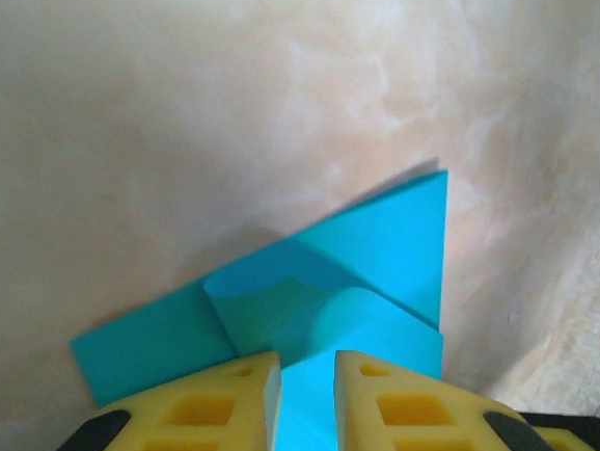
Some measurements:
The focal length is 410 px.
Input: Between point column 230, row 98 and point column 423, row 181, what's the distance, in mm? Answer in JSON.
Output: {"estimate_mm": 61}
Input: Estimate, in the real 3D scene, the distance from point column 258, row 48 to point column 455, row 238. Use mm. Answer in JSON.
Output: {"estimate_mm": 92}
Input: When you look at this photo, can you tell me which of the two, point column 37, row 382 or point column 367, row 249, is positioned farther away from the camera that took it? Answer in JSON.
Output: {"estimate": "point column 367, row 249"}
